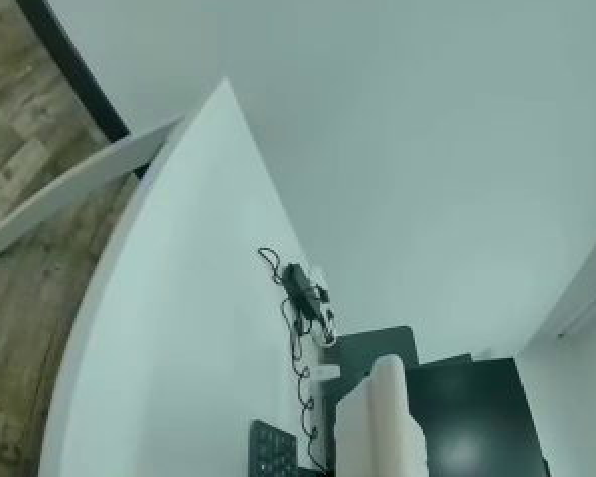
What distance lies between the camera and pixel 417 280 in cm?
164.2

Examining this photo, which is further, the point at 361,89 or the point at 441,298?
the point at 441,298

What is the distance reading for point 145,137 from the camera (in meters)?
0.507

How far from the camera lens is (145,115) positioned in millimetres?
1051

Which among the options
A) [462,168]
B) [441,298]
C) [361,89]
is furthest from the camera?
[441,298]

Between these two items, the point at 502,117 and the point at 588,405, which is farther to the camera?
the point at 588,405

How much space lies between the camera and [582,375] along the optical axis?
6.648 ft

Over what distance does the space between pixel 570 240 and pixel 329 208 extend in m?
1.474

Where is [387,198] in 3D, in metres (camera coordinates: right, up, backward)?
(0.372, 0.182, -1.291)

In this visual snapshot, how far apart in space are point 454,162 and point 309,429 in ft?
3.718

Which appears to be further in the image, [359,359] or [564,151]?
[564,151]

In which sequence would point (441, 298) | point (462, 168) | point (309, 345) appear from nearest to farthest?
point (309, 345)
point (462, 168)
point (441, 298)

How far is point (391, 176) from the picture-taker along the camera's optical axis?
1.224 metres

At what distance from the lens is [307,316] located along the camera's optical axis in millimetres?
627

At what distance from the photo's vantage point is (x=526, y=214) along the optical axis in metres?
1.308

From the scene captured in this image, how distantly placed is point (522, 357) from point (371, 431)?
3.426 m

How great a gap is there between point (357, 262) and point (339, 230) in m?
0.239

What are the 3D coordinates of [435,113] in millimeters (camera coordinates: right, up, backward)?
(469, 474, -1046)

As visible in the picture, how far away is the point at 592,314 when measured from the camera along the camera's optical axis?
6.718 feet

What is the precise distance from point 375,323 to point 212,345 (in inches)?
70.08

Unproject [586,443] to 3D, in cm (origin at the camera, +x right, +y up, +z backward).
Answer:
(260.7, -170.3, -152.6)

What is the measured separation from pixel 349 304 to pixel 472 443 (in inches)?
56.57

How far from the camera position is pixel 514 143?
1.083 m
